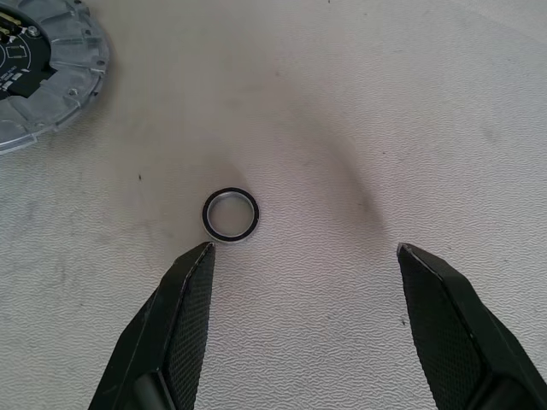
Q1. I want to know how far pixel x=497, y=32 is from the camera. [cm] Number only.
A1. 14.9

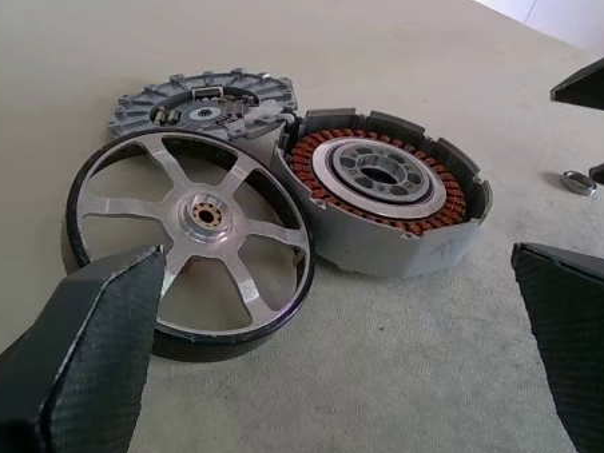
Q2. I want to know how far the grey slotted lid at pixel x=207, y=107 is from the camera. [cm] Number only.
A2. 25.9

